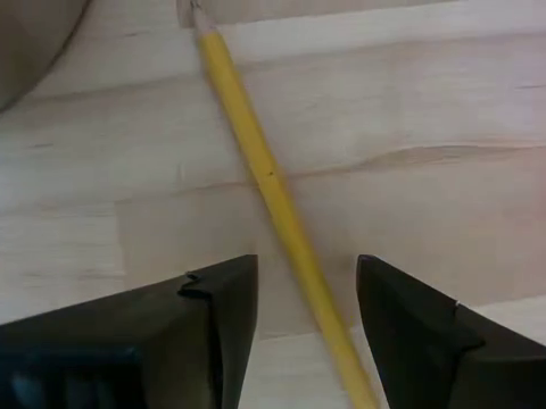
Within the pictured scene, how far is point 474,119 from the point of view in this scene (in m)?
0.113

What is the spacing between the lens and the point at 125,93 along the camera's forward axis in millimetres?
101

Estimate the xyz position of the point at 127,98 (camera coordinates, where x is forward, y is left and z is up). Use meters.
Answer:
(0.101, 0.040, 0.030)

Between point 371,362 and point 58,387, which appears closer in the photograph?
point 58,387

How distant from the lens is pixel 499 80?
113mm

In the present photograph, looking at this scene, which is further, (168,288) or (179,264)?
(179,264)

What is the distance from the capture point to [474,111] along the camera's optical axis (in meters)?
0.113

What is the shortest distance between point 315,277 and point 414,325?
38 millimetres

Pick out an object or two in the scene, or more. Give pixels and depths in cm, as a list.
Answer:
- yellow pencil [265, 181]: 10.6 cm

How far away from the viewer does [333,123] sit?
108 mm

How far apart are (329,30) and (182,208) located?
66 millimetres

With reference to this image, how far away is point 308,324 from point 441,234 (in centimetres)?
4.9

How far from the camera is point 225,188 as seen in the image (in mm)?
106

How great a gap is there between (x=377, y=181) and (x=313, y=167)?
20 millimetres

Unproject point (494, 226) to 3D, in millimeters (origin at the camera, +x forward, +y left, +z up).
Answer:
(116, -69, -7)

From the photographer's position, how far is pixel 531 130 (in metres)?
0.115

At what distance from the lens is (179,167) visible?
0.341ft
